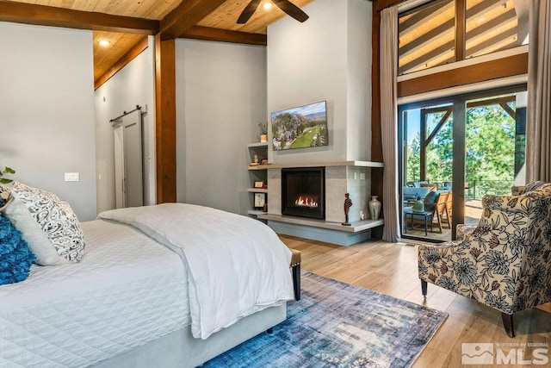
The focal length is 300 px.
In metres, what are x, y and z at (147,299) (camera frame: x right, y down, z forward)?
(-0.59, 0.54, 1.42)

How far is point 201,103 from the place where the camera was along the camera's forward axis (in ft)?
17.5

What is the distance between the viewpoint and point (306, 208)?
4.83 m

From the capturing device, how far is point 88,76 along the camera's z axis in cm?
431

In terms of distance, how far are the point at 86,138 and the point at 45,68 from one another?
1.01 meters

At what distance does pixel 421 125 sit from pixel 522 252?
3.01m

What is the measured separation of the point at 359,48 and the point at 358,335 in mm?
3959

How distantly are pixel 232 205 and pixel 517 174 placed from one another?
4248mm

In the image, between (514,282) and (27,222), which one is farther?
(514,282)

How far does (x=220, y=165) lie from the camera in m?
5.54

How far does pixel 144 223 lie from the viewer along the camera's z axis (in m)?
2.07

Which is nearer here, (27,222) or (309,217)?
(27,222)

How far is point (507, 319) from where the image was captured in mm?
1996

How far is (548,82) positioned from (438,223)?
2141mm

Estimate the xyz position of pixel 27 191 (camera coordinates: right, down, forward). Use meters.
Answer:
(-1.19, 0.04, 1.46)

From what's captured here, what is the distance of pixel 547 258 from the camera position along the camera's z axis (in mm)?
2076

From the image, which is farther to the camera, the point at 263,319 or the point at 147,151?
the point at 147,151

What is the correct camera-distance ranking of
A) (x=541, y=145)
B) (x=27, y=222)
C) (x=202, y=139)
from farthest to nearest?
(x=202, y=139) → (x=541, y=145) → (x=27, y=222)

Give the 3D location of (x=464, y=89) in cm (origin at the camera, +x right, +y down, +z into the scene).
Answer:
(242, -121, 391)

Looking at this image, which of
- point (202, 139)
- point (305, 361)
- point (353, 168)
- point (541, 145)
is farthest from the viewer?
point (202, 139)

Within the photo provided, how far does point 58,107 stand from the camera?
163 inches

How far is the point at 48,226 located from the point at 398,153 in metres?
4.41

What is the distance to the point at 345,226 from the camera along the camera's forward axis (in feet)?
13.8
